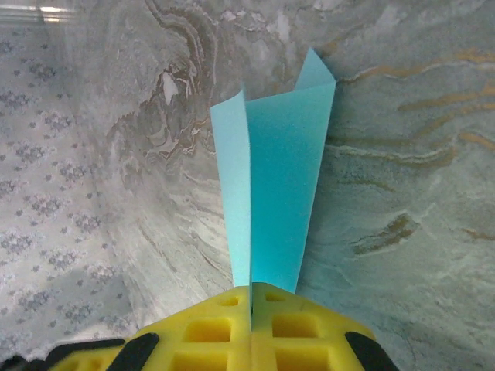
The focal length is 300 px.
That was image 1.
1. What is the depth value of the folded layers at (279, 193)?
5in.
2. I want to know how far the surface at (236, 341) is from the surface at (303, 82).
3in.
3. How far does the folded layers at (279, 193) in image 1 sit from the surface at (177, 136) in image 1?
4in.
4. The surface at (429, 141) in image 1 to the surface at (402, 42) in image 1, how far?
1in.
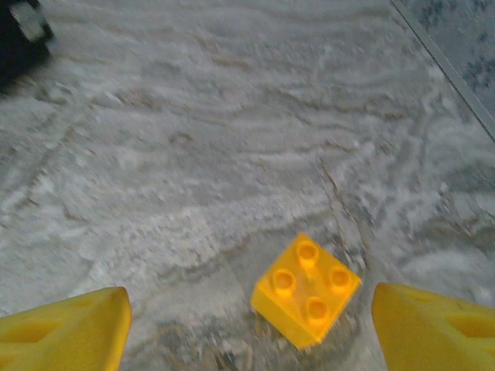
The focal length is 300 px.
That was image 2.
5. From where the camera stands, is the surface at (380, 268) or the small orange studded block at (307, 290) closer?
The small orange studded block at (307, 290).
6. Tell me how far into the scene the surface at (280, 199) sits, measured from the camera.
7in.
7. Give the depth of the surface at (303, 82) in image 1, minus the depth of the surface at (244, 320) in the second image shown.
-2in.
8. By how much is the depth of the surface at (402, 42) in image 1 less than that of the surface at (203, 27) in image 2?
8in.
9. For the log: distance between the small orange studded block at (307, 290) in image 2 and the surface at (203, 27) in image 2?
10in.
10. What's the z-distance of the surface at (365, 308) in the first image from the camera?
4in.
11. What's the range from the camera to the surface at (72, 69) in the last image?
9in.
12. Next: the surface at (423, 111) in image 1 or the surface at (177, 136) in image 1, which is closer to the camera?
The surface at (423, 111) in image 1.
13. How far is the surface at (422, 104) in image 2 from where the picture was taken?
10in.
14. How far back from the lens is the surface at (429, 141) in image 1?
3in.
